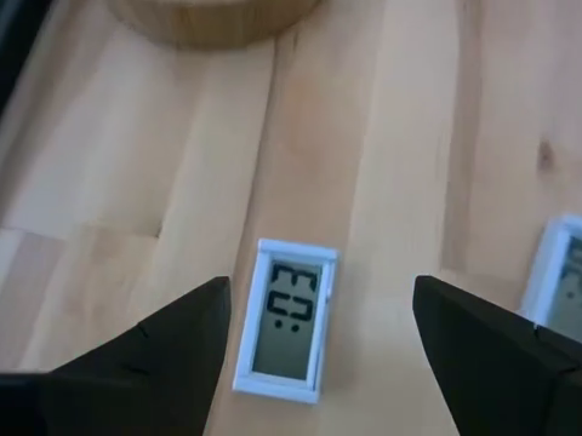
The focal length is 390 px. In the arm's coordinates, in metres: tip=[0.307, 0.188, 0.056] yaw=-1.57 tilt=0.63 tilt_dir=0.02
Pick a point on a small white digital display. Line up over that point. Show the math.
Small white digital display: pixel (286, 317)
Spot straight below the gripper: (316, 304)
Error right in the picture: about -0.013 m
Error up in the picture: about -0.005 m
Picture right, in the arm's axes = (cos(yaw), sin(yaw)) = (cos(-1.57), sin(-1.57)) = (0.001, -1.000)
Picture up, in the arm's axes = (-sin(yaw), cos(yaw)) = (1.000, 0.001)
Move = error right * picture right + error up * picture up = -0.013 * (0.001, -1.000) + (-0.005) * (1.000, 0.001) = (-0.005, 0.013) m
New position = tip + move = (0.307, 0.188) + (-0.005, 0.013) = (0.302, 0.201) m
Distance to move = sqrt((-0.005)^2 + 0.013^2) = 0.014 m
Lined up already (within 0.02 m)? 0.014 < 0.02, so yes
